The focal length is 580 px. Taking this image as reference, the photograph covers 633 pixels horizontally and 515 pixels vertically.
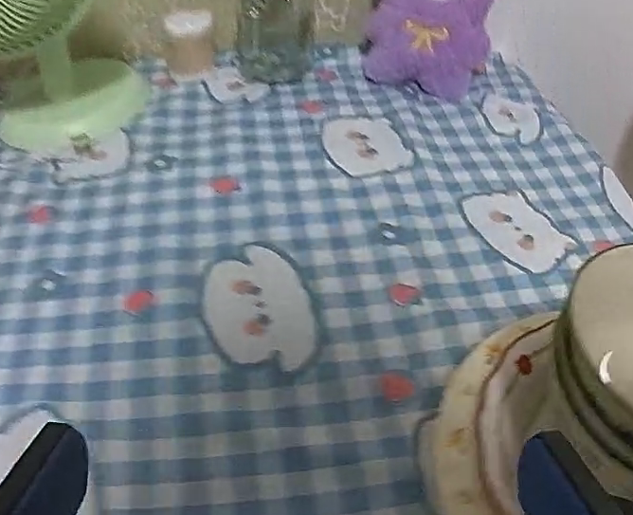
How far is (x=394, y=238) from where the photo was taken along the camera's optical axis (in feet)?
1.467

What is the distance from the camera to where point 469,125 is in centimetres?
57.6

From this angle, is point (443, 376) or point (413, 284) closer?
point (443, 376)

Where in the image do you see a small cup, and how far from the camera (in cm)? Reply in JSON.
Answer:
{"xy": [189, 44], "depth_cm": 58.1}

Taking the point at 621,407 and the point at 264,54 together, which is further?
the point at 264,54

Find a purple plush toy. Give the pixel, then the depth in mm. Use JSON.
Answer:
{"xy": [431, 10], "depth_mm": 563}

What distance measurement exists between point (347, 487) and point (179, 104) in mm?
429

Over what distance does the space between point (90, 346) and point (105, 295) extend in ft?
0.150

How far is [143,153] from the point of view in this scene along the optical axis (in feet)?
1.705

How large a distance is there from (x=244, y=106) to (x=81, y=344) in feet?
1.034

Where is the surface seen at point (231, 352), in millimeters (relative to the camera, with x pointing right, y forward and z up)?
(-54, 364, -60)

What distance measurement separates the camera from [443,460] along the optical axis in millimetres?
274

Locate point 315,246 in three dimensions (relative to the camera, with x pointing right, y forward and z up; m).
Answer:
(-0.001, 0.438, 0.008)

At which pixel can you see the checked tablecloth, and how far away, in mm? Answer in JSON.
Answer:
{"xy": [142, 366], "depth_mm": 352}

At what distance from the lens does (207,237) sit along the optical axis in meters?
0.441

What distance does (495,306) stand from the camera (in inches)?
15.79

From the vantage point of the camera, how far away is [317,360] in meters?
0.364

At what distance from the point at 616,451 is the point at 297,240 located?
0.289 m

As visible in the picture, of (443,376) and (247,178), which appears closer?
(443,376)

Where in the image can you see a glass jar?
(277, 17)

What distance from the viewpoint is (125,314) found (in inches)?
15.04
